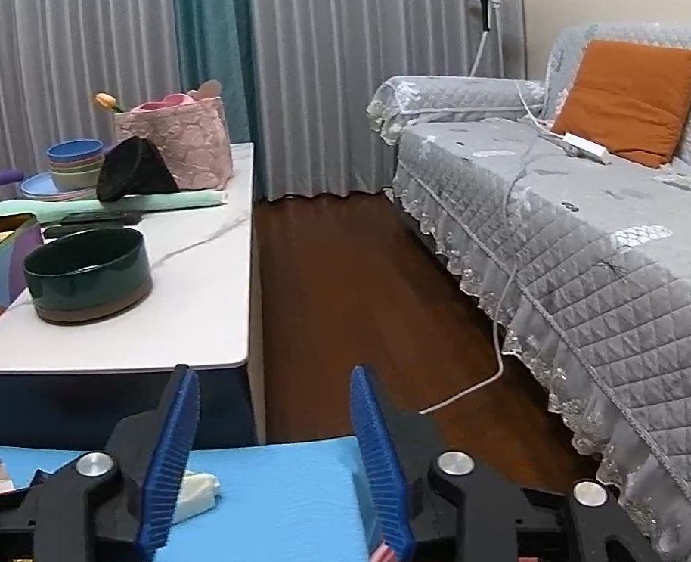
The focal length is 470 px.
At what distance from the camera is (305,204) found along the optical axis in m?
2.203

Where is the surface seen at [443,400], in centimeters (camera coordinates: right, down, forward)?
(21.1, 25.0, 94.6)

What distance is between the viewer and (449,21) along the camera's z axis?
2004 millimetres

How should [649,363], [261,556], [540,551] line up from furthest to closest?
1. [649,363]
2. [261,556]
3. [540,551]

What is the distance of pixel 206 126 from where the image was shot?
2.738 ft

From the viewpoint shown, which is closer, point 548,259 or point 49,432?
point 49,432

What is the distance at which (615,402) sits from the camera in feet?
1.994

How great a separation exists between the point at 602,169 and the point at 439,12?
4.696 ft

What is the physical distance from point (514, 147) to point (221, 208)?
2.798ft

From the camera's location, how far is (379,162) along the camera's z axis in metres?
2.254

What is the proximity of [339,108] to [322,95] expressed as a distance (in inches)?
3.96

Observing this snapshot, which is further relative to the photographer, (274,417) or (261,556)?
(274,417)

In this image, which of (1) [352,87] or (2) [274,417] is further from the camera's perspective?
(1) [352,87]

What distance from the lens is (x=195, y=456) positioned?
39.6cm

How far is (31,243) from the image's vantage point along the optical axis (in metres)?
0.509

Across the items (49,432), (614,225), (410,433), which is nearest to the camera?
(410,433)

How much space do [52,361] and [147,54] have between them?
1.934m

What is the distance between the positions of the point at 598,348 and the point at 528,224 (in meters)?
0.290

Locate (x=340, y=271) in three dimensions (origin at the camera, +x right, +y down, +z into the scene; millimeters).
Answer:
(-16, -32, 1528)

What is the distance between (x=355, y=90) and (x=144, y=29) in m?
1.039

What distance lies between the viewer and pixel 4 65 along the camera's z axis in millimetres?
1634

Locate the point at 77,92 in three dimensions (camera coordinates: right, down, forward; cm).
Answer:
(-124.2, -89.8, 179.9)

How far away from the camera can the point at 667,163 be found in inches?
40.30
